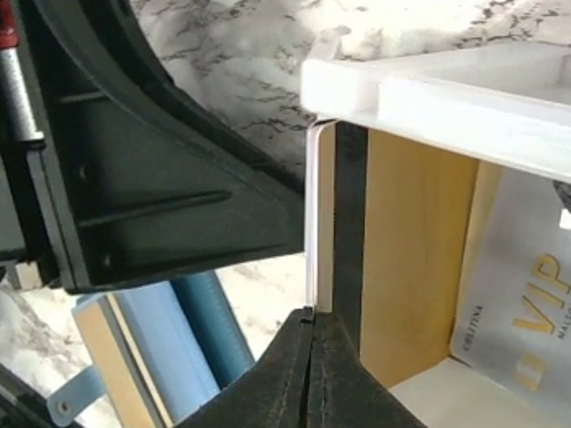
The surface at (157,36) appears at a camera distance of 29.4 centimeters.
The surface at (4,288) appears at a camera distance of 53.5 centimeters.
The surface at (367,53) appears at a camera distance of 21.3 centimeters.
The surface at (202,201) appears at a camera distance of 21.4 centimeters.
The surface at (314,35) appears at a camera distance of 22.7 centimeters.
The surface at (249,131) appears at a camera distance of 26.6 centimeters.
